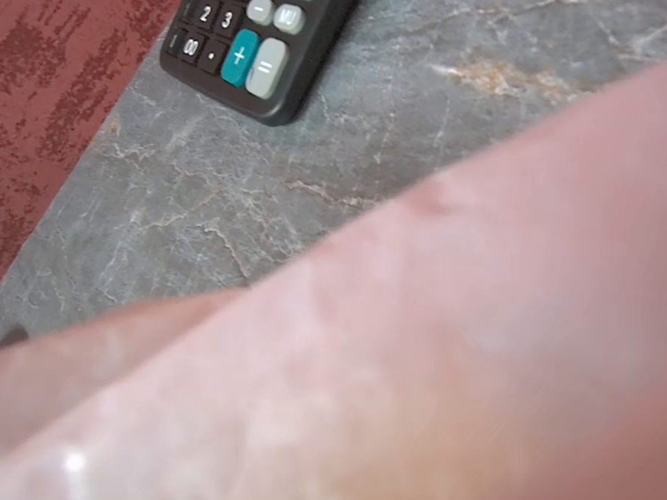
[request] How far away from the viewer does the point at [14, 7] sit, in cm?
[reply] The depth of the point at [14, 7] is 33.4 cm.
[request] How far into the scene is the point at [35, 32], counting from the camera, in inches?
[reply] Seen from the camera, the point at [35, 32] lies at a depth of 13.6 in.
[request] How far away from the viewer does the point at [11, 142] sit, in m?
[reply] From where the picture was taken, the point at [11, 142] is about 0.365 m away.
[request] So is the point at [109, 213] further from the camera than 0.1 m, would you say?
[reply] yep
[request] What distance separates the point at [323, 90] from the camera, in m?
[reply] The point at [323, 90] lies at roughly 0.212 m from the camera.
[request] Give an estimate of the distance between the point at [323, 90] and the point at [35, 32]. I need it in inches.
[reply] From the point at [323, 90] to the point at [35, 32] it is 9.2 in.
